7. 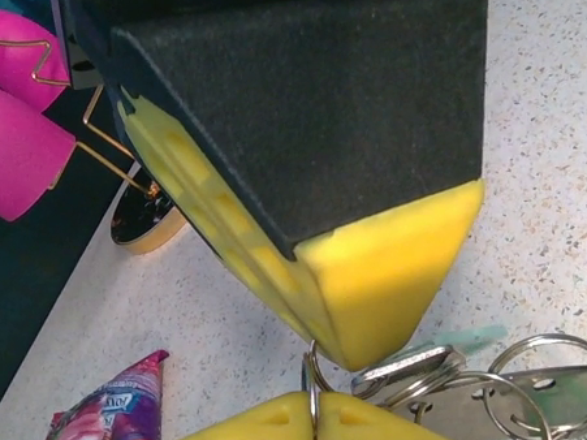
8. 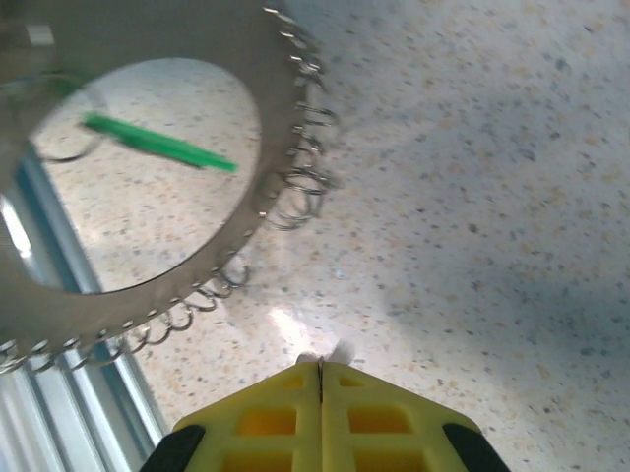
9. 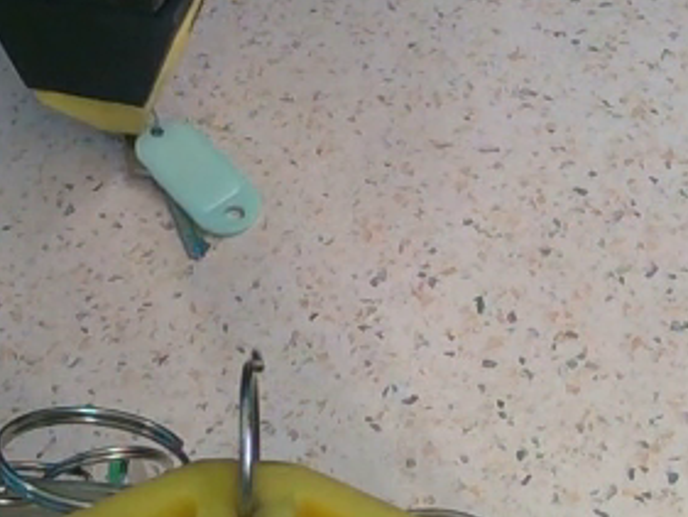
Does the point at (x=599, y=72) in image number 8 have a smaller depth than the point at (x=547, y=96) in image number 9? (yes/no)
yes
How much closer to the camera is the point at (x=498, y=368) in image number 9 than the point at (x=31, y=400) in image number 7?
27.6 centimeters
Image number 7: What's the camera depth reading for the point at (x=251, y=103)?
6.7 centimeters
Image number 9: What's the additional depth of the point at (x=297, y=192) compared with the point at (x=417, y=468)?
5.1 centimeters
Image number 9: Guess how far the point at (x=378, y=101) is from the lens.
31.2 centimeters
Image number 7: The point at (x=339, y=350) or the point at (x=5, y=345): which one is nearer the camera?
the point at (x=339, y=350)
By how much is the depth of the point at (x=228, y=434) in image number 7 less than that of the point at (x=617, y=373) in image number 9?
17.9 centimeters
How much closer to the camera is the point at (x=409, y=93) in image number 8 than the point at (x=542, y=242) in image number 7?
7.9 centimeters
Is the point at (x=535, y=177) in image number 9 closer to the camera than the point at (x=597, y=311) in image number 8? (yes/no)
no
